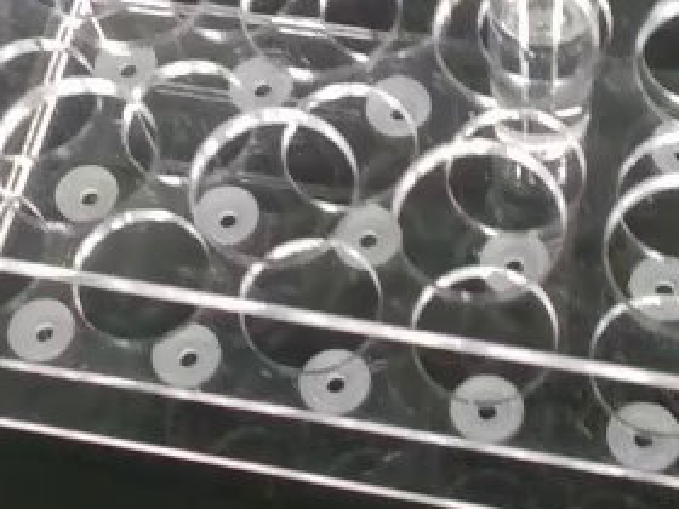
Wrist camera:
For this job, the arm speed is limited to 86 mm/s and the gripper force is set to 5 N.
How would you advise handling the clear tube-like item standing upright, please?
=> Grip gently and lift straight up
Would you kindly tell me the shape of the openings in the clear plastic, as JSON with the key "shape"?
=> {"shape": "round"}
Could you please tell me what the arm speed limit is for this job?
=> The arm speed limit is 86 mm/s.
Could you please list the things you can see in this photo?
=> Clear plastic rack, clear tube, pale discs
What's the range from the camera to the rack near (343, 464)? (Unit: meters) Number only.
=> 0.228
